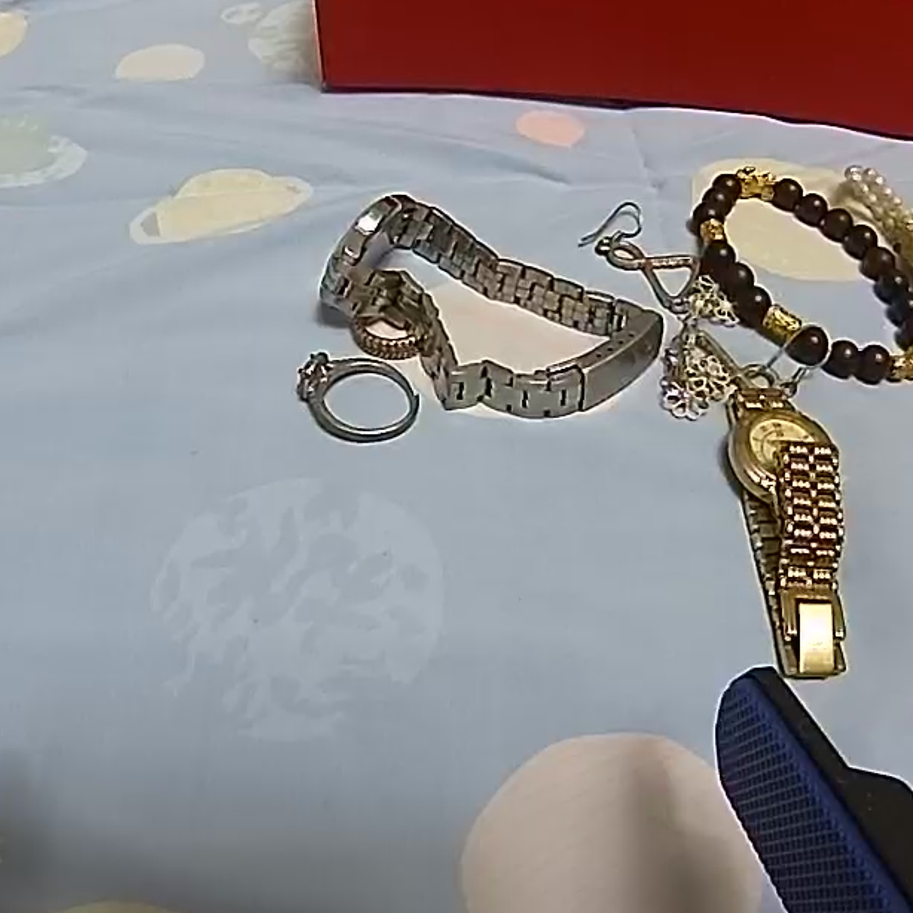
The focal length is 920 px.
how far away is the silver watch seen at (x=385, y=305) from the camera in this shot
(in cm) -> 19.6
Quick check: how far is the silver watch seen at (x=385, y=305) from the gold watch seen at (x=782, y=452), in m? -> 0.088
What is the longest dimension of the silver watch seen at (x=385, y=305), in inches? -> 2.5
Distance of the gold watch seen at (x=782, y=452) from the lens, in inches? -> 6.3
